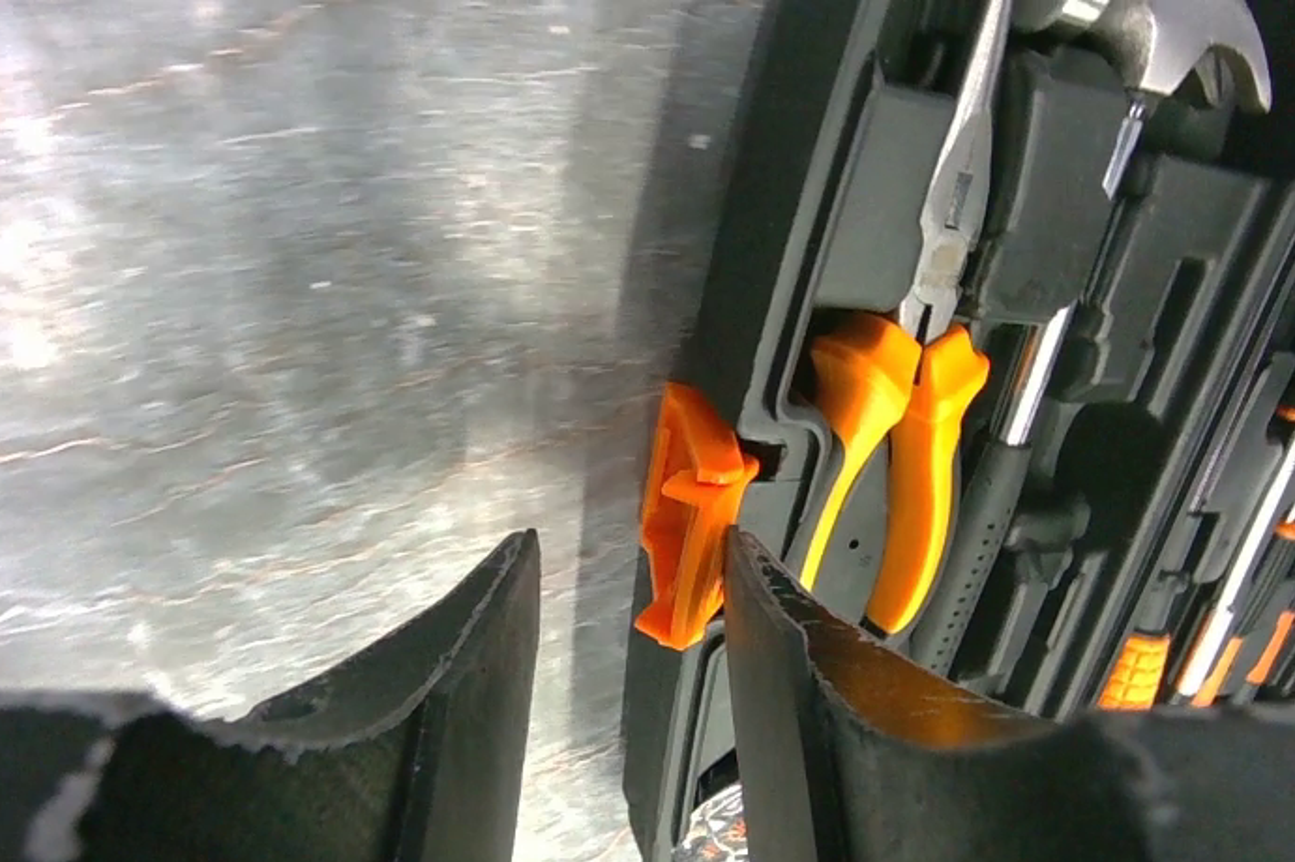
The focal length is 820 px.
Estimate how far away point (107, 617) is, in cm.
15.0
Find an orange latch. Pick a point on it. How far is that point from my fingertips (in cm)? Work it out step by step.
Where the fingertips would meet: at (630, 553), depth ≈ 14.9 cm
Orange latch: at (701, 469), depth ≈ 15.1 cm
Forward = object depth - fingertip depth = 15.1 - 14.9 = 0.2 cm
Right of the fingertips ≈ 1.3 cm
Down from the fingertips ≈ -1.5 cm
Distance = √(forward² + right² + down²) = √(0.2² + 1.3² + (-1.5)²) = 2.0 cm
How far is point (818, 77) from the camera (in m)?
0.138
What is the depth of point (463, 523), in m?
0.173
